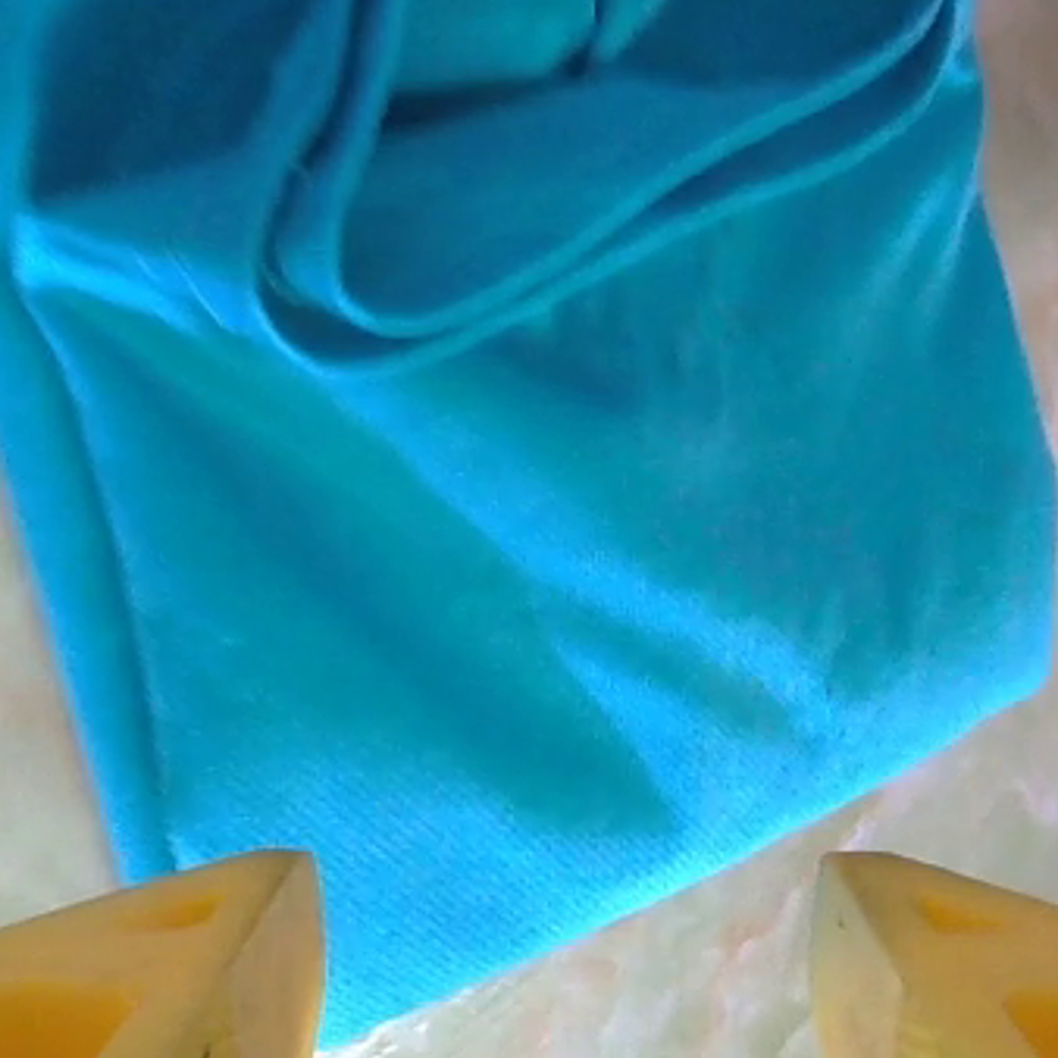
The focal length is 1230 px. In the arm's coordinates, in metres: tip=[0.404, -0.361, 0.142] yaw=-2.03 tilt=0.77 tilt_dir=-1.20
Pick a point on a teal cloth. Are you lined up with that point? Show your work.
Teal cloth: at (458, 92)
Going straight down, the gripper lands at: (197, 672)
Offset right in the picture ≈ 0.033 m
Offset up in the picture ≈ 0.087 m
Picture right, in the arm's axes = (cos(yaw), sin(yaw)) = (cos(-2.03), sin(-2.03)) = (-0.443, -0.896)
Picture up, in the arm's axes = (-sin(yaw), cos(yaw)) = (0.896, -0.443)
Move = offset right * picture right + offset up * picture up = 0.033 * (-0.443, -0.896) + 0.087 * (0.896, -0.443) = (0.063, -0.068) m
New position = tip + move = (0.404, -0.361) + (0.063, -0.068) = (0.467, -0.429) m
Length of the move = sqrt(0.063^2 + (-0.068)^2) = 0.093 m
Lined up (within 0.02 m)? 0.093 >= 0.02, so no
